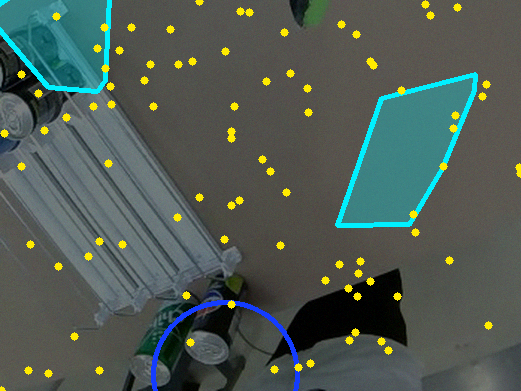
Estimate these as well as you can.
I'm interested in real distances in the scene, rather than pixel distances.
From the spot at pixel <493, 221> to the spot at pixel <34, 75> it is 54.0 cm.
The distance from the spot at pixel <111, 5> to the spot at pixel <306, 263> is 38.3 cm.
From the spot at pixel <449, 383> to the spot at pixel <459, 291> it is 45.0 cm.
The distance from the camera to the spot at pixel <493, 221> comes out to 59.0 cm.
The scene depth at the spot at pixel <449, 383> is 190.5 cm.
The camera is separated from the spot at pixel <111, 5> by 55.0 cm.
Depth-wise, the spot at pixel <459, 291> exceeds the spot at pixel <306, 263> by 104.5 cm.
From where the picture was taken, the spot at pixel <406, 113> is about 55.0 cm away.
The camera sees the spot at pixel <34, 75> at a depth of 53.2 cm.
